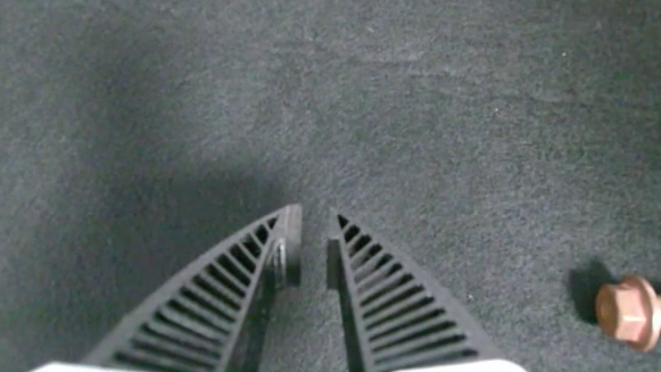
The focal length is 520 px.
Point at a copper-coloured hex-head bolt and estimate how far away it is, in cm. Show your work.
Pixel: (628, 311)
Endpoints: (637, 348), (655, 293)
Apparent size = sqrt((655 - 637)**2 + (348 - 293)**2) = 58 px
Physical size ~ 1.6 cm
Distance from the camera = focal length * physical size / apparent size = 520 * 1.6 / 58 = 14.3 cm
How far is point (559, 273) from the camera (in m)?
0.156
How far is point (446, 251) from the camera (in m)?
0.160
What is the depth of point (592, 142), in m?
0.170
